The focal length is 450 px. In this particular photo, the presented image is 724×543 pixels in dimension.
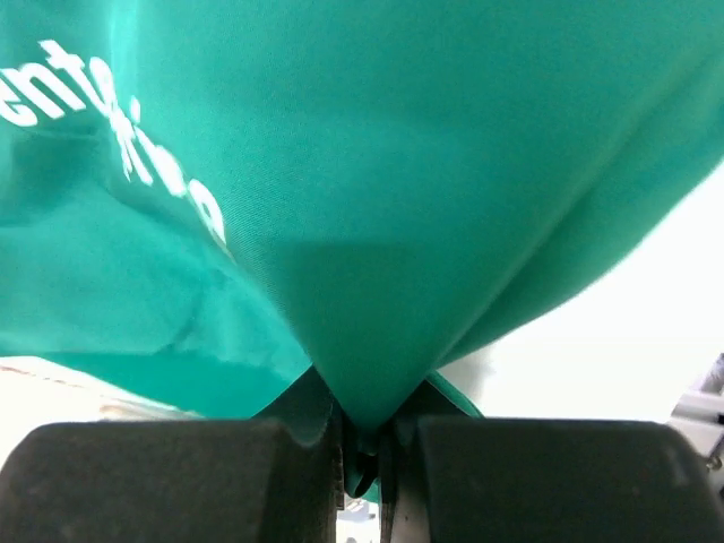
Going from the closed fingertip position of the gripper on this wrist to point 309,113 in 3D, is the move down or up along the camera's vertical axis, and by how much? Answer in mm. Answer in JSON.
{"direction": "up", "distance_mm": 61}

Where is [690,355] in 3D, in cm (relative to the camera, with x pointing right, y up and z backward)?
(14.1, -3.5, -19.4)

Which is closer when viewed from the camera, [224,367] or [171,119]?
[171,119]

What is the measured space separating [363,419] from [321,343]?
0.02 metres

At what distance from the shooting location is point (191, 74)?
0.12 metres

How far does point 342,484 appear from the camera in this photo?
107 mm

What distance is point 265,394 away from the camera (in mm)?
193

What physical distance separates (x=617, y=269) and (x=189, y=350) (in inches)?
7.39

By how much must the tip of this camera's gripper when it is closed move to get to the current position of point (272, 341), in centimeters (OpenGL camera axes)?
(-3.8, -0.5, -3.5)

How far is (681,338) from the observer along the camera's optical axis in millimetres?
190

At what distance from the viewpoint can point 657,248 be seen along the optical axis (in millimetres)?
174

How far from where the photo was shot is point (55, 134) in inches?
6.37

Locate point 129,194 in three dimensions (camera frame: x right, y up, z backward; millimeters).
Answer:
(-89, 31, -163)

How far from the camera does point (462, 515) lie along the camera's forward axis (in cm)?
4.0

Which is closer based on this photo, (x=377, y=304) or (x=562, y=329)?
(x=377, y=304)

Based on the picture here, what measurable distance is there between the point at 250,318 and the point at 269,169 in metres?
0.08

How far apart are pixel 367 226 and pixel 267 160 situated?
0.113 feet

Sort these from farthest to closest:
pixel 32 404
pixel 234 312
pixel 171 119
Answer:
pixel 32 404, pixel 234 312, pixel 171 119

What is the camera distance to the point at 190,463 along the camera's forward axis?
0.106 feet

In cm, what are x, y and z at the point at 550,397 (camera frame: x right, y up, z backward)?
(8.8, -5.9, -21.7)

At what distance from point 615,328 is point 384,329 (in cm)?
13.9

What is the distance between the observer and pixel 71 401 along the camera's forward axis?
1.043 ft

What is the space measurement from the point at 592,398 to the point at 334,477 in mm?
168

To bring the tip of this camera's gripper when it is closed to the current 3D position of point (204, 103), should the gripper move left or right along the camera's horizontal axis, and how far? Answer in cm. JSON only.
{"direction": "left", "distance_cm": 4.2}

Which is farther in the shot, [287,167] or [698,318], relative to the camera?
[698,318]

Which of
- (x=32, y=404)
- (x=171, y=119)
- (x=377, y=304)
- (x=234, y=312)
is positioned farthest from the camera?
(x=32, y=404)

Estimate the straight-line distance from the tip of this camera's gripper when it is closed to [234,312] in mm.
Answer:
63
